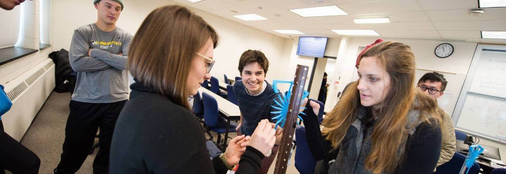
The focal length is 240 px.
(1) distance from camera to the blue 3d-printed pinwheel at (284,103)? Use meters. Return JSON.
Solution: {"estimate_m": 1.000}
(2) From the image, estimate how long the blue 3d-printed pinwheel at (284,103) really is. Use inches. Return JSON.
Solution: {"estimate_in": 7.7}
